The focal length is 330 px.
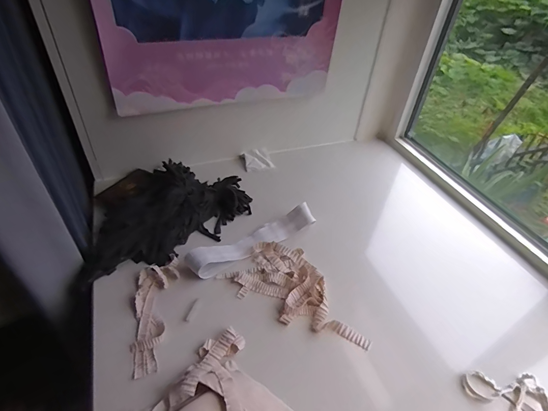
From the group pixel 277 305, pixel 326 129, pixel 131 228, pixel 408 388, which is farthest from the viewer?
pixel 408 388

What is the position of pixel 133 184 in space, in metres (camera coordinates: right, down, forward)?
(-0.338, -0.051, 0.799)

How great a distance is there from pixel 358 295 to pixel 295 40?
109.2 centimetres

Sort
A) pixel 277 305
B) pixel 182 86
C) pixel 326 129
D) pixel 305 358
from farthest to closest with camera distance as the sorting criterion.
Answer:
pixel 305 358 → pixel 326 129 → pixel 182 86 → pixel 277 305

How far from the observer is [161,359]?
528 mm

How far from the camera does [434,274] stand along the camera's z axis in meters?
1.322

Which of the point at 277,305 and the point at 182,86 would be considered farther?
the point at 182,86

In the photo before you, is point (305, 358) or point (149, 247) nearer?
point (149, 247)

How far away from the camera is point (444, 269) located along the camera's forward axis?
1306 mm

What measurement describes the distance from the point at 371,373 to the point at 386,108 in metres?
1.084

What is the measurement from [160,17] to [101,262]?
49.0cm

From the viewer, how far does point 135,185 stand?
2.602 feet

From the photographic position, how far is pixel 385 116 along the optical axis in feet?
3.506

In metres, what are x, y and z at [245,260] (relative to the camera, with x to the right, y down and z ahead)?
(-0.059, 0.112, 0.684)

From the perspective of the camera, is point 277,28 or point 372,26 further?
point 372,26

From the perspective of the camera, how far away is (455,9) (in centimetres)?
82.9

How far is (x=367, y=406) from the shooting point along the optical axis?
4.568ft

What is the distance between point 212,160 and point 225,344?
0.516 meters

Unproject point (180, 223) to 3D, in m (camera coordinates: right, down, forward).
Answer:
(-0.199, 0.038, 0.712)

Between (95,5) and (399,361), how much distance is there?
1503 millimetres

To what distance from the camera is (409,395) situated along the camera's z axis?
1.316 m

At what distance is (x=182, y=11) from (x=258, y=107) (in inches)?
10.64

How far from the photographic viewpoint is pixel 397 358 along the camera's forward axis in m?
1.369
